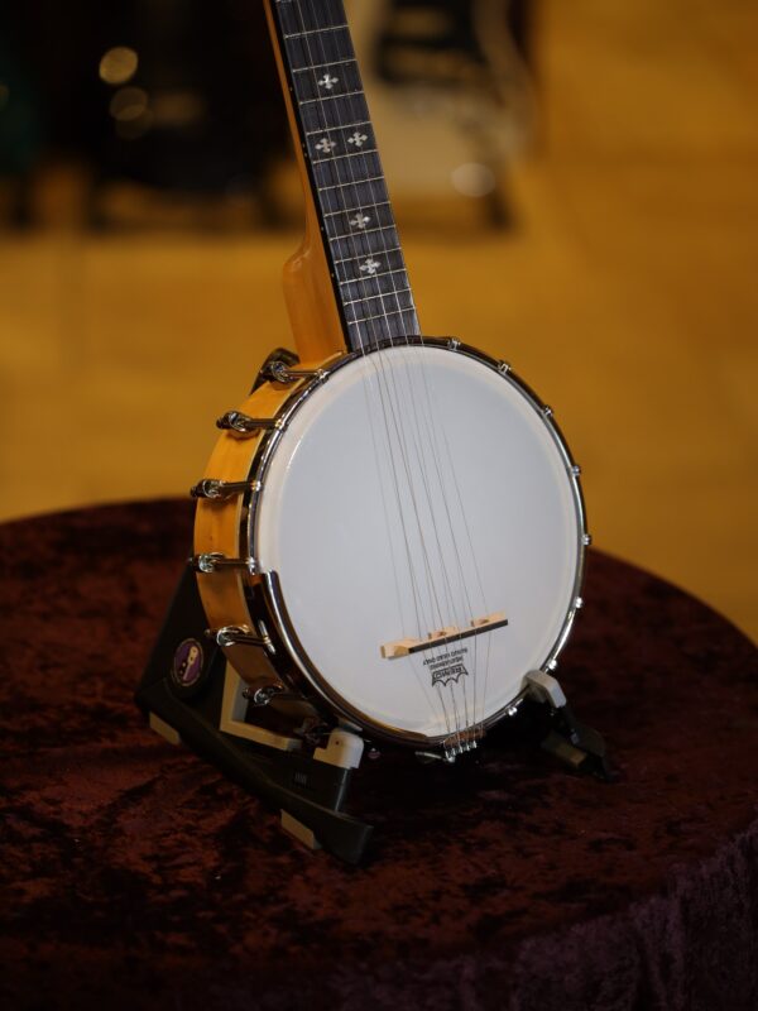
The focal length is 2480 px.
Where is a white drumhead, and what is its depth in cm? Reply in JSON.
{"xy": [422, 535], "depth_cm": 133.1}
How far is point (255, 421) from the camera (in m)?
1.302
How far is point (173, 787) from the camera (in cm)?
136.2
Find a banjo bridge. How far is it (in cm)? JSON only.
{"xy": [444, 636], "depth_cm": 133.2}
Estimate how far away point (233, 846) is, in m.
1.309
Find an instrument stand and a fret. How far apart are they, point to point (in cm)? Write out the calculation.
Instrument stand: at (291, 760), depth ≈ 133.7 cm
Fret: at (373, 286), depth ≈ 133.7 cm
Offset in the image plane ≈ 25.9 cm
Depth offset = 133.7 - 133.7 = 0.0 cm
Distance = √(offset in the image plane² + depth offset²) = √(25.9² + 0.0²) = 25.9 cm
